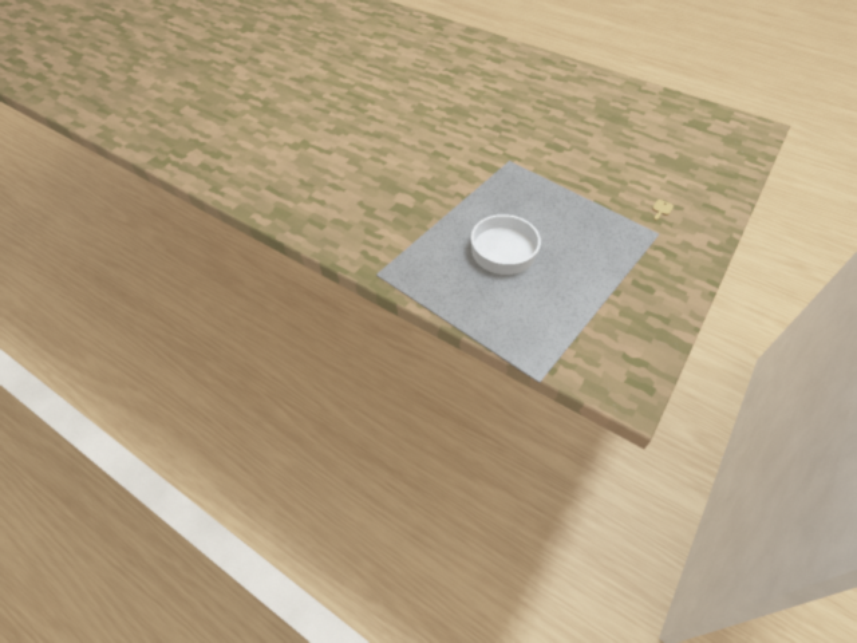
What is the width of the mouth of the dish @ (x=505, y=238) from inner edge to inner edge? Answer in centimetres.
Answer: Roughly 9 centimetres
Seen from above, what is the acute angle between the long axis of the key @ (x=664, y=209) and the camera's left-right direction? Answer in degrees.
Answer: Roughly 55°
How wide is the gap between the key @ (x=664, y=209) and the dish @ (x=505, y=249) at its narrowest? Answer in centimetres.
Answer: Roughly 20 centimetres
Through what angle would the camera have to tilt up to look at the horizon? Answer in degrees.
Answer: Roughly 54°
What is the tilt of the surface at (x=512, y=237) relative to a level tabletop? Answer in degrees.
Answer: Roughly 1°
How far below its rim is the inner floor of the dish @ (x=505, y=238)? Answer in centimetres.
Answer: Roughly 2 centimetres
